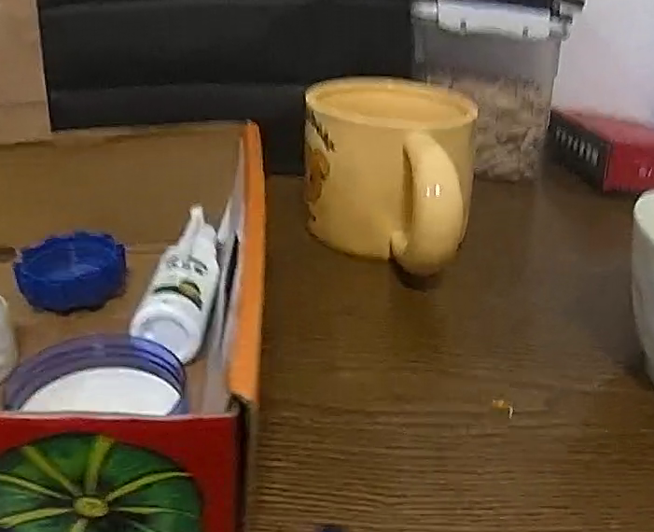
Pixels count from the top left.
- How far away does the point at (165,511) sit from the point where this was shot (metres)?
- About 0.157 metres
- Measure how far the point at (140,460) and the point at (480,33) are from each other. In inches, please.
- About 15.2 inches
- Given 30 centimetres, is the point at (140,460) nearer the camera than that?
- Yes
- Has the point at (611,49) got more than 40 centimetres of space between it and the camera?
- Yes
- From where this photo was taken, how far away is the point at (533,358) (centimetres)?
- About 29.6 centimetres
